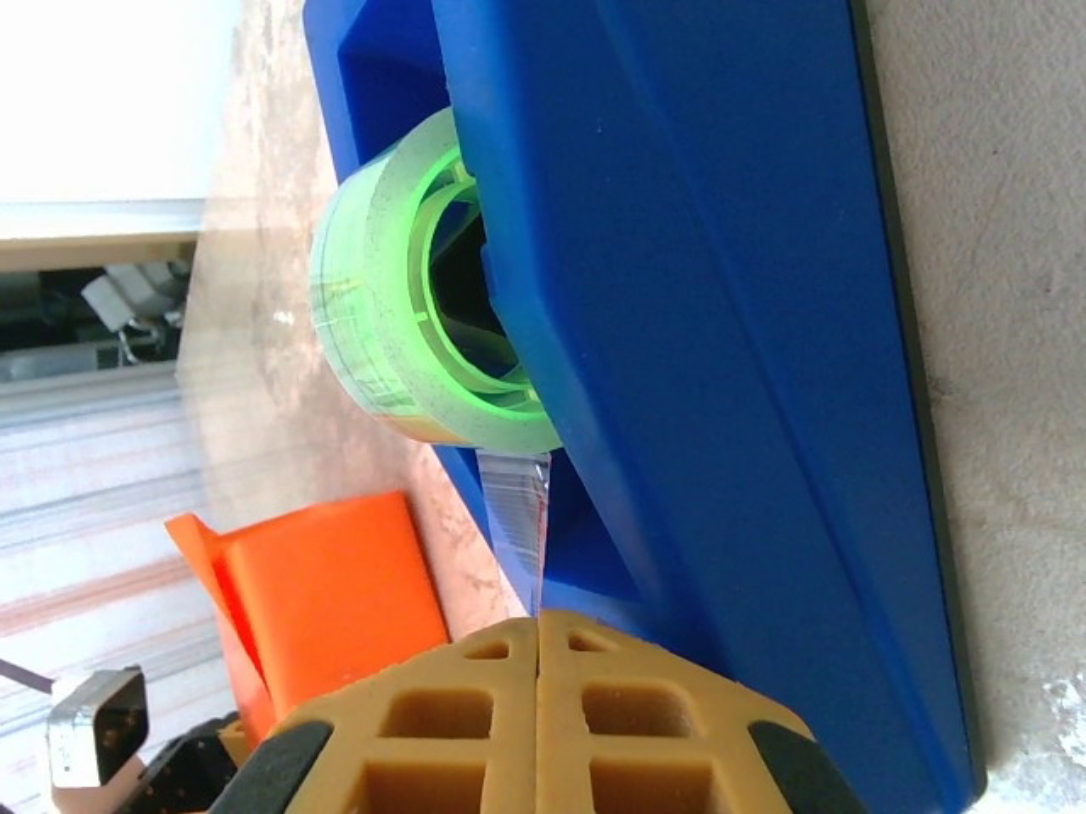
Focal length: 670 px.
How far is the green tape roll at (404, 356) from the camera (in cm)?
8.1
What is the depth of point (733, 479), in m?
0.08
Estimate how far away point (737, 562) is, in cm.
8.2
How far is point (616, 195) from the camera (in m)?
0.07
